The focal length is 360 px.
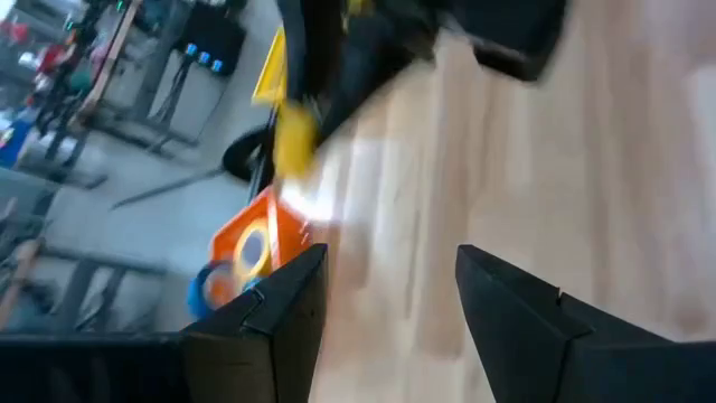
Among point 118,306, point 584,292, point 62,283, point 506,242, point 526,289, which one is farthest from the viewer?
point 118,306

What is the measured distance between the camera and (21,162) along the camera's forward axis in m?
3.096

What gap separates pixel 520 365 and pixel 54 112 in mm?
3890

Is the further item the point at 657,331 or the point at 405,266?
the point at 405,266

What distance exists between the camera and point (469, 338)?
0.790ft

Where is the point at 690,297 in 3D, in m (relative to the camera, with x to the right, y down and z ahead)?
(0.162, 0.045, 0.176)

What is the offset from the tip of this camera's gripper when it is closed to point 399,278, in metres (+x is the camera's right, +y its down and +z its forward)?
(0.022, 0.041, 0.185)

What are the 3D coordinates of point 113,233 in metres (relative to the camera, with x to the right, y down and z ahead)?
(-2.530, 0.295, 3.676)

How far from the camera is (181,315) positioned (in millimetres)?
2326

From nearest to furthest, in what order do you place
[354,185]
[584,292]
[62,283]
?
1. [584,292]
2. [354,185]
3. [62,283]

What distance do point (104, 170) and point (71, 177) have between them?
0.275m

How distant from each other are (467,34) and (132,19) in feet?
11.724

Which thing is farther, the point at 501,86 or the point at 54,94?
the point at 54,94

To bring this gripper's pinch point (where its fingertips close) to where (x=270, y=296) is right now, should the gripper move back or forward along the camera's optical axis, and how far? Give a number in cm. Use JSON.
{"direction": "back", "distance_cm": 3.7}

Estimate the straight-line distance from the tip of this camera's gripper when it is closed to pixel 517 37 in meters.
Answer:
0.092

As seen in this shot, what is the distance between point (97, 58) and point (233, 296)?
3279 millimetres

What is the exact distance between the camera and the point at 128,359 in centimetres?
3.5

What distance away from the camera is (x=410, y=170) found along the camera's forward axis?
327 millimetres

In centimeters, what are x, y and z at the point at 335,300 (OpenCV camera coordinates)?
(-2.3, 8.8, 33.4)

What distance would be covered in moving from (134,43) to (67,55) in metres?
0.505

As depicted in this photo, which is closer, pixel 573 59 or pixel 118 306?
pixel 573 59

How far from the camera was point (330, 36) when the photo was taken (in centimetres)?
19.3

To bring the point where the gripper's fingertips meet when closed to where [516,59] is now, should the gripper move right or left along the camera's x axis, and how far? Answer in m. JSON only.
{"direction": "right", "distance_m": 0.046}

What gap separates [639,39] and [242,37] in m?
3.501

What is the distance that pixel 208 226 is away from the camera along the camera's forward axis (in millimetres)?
2506

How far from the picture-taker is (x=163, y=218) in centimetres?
309.5

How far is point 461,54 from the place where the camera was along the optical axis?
33.0cm
